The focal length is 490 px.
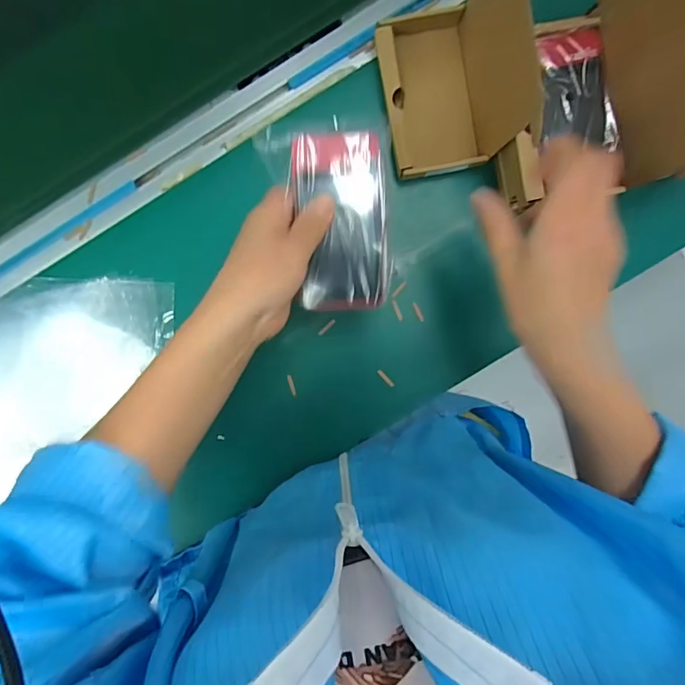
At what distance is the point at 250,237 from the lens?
12.17 inches

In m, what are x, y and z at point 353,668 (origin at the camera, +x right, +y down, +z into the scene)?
(0.004, 0.126, 0.189)

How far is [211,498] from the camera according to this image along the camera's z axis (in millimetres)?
466

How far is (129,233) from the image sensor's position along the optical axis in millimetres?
465

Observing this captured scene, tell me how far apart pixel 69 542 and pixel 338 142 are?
0.934 ft

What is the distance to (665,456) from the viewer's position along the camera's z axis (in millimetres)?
287

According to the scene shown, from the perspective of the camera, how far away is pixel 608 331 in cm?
29.9

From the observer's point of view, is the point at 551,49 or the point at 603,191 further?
the point at 551,49

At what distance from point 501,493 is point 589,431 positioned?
7.2 centimetres

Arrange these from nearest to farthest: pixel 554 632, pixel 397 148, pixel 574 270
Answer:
pixel 554 632 → pixel 574 270 → pixel 397 148

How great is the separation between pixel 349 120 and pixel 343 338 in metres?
0.208

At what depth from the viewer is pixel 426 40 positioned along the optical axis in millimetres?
445

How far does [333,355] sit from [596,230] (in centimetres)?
26.8

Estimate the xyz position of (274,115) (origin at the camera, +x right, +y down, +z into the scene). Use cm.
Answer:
(-6.3, -21.2, 45.7)

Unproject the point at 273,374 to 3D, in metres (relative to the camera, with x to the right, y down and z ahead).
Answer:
(-0.068, 0.032, 0.480)

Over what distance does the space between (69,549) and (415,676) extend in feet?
0.562

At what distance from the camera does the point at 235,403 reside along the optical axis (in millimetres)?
477

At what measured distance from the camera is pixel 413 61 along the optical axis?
44.5cm

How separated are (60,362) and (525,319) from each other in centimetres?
41.7

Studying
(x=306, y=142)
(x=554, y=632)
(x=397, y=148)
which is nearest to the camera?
(x=554, y=632)

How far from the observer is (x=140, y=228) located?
464 millimetres

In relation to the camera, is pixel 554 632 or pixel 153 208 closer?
pixel 554 632
